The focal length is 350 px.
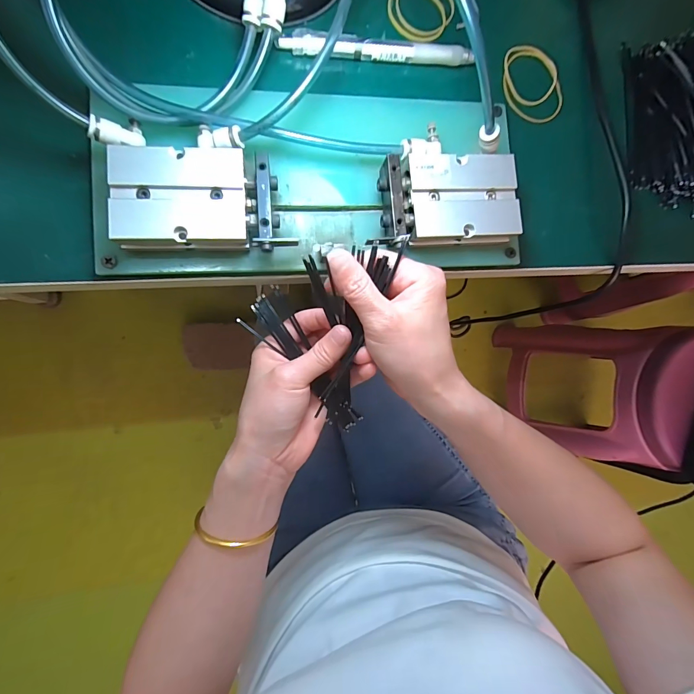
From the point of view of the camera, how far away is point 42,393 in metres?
0.908

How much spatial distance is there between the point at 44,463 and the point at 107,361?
28.1cm

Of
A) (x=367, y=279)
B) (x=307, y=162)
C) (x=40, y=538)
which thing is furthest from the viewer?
(x=40, y=538)

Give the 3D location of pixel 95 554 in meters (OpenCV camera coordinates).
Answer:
(-0.619, 0.511, 0.867)

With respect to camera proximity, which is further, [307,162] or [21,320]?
[21,320]

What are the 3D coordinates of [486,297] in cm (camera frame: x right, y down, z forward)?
(41.7, -15.0, 105.7)

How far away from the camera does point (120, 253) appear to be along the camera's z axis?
0.212m

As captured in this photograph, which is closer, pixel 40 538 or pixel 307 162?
pixel 307 162

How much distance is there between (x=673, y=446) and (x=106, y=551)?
1.241 meters

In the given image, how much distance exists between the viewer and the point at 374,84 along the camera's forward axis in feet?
0.835

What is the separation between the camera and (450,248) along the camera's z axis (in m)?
0.249

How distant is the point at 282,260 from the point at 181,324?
80.3 cm

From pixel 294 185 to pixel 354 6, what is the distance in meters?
0.145

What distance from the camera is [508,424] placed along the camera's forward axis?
0.773ft

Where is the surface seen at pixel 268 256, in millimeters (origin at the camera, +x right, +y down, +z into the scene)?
(-51, -58, 228)

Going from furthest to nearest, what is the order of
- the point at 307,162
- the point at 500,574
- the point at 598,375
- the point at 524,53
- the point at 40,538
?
the point at 598,375, the point at 40,538, the point at 500,574, the point at 524,53, the point at 307,162

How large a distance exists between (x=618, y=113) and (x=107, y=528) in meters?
1.199

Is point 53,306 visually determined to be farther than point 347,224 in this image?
Yes

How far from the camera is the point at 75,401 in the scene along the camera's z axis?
0.903 m

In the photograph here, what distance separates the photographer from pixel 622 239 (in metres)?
0.271

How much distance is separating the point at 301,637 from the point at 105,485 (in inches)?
33.54

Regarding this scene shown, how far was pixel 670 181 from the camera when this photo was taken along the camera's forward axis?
281 mm

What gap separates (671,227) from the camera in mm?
293
